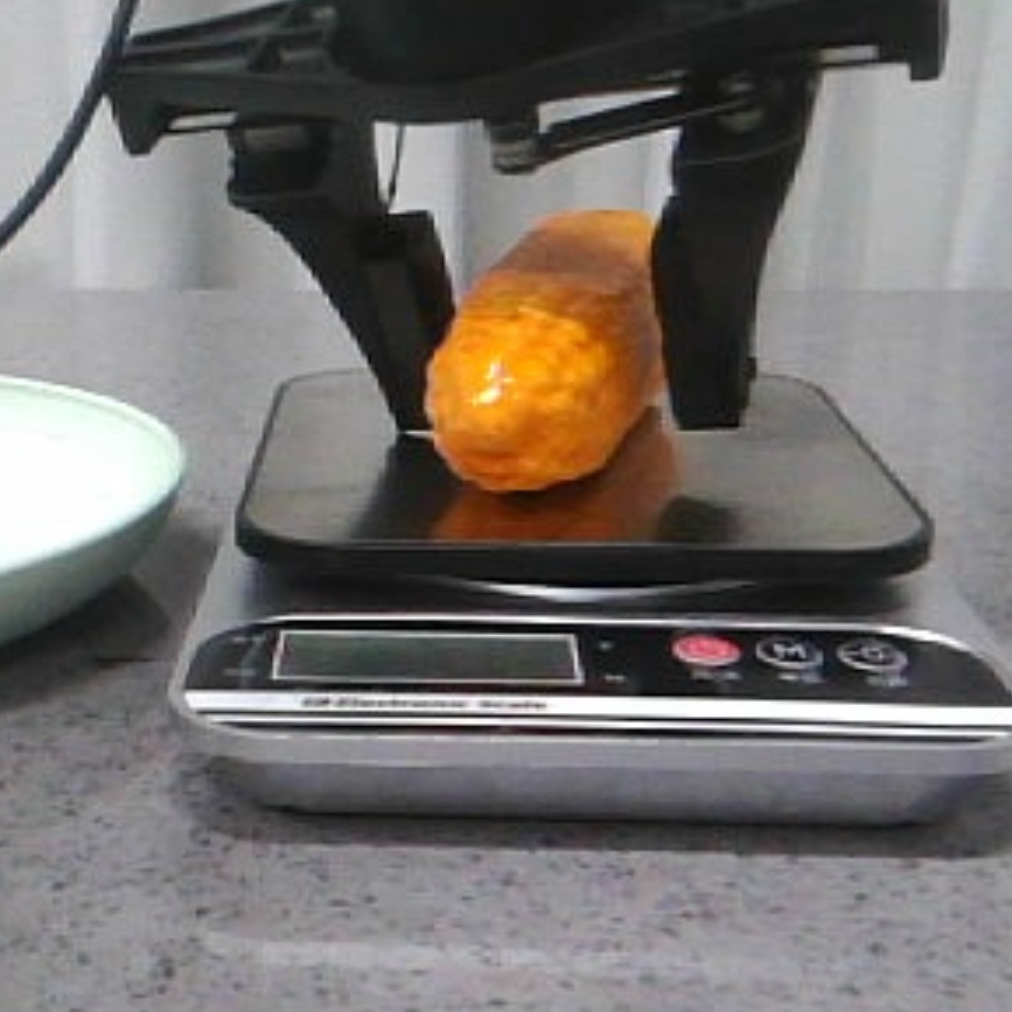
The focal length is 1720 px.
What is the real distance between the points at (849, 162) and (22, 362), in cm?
39.7
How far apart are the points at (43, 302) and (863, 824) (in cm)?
60.8
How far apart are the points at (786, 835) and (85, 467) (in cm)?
23.7
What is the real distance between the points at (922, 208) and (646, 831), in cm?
61.7
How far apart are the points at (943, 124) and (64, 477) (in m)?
0.523
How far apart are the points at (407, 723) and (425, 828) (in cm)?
1.8
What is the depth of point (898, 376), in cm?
83.2
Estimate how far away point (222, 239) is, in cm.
82.2
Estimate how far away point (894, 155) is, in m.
0.799
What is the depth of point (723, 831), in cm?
28.8
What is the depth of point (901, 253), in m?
0.812
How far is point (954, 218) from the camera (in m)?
0.764
